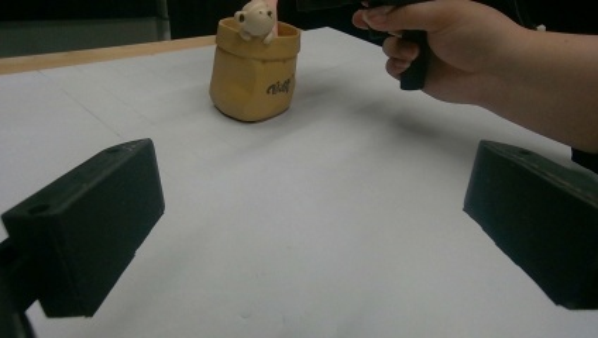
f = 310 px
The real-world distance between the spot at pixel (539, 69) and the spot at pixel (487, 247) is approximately 6 inches.
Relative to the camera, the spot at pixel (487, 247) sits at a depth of 8 inches.
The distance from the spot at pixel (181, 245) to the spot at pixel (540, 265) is 6 inches.
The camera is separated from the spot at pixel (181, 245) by 7 inches.
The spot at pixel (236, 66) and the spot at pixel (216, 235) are 6 inches apart.
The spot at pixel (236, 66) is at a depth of 10 inches.
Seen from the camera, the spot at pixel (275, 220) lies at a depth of 8 inches.
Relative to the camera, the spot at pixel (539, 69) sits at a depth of 10 inches.
